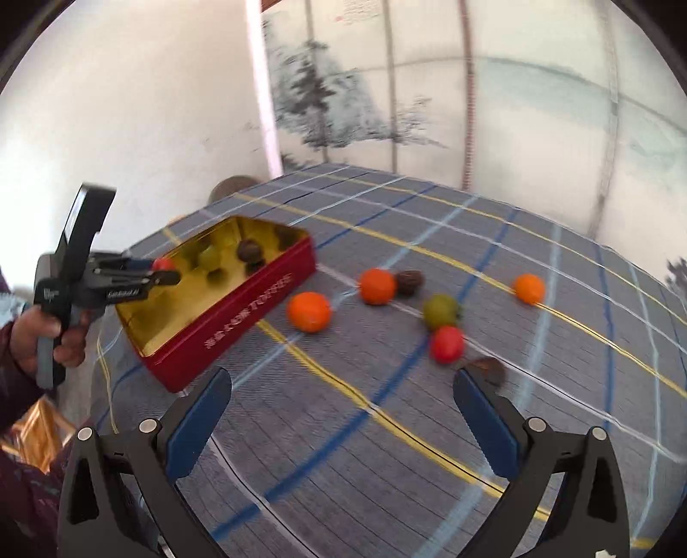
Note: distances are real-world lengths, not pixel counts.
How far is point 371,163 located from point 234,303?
1274 millimetres

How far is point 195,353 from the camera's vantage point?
205mm

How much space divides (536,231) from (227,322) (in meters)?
0.517

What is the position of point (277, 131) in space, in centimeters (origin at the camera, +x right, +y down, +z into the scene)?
(-46.7, -115.1, 160.6)

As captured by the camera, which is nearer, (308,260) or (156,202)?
(308,260)

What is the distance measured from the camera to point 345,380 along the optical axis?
0.675 ft

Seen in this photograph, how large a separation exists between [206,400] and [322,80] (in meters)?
1.611

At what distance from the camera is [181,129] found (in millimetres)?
1222

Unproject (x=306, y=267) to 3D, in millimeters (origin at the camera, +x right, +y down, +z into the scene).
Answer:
(-42, -28, 309)

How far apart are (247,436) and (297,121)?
5.770 feet

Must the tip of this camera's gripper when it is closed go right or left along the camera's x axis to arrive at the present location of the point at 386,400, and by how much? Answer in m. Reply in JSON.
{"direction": "right", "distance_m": 0.033}

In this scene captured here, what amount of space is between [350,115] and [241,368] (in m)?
1.400

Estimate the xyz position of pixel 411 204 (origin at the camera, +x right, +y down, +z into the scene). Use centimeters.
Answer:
(13.5, -17.1, 48.6)

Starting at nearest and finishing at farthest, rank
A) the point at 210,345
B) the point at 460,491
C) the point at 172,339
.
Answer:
the point at 460,491
the point at 172,339
the point at 210,345

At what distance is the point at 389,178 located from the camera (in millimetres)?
638

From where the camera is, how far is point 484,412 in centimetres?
7.4

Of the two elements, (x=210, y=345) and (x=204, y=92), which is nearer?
(x=210, y=345)

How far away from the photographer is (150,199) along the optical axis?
1.292m

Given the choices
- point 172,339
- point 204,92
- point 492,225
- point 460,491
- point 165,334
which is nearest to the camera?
point 460,491

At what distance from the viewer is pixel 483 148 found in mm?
699

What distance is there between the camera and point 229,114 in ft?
4.583

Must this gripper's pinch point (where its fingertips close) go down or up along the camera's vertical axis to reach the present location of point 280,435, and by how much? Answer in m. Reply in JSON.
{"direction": "down", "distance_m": 0.069}

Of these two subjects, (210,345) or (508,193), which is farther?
(508,193)

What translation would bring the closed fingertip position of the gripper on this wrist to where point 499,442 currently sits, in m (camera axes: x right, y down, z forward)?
(0.047, 0.010, -0.068)

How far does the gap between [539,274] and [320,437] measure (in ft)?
1.117

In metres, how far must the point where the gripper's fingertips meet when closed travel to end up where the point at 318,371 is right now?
0.093

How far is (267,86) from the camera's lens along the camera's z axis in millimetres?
1386
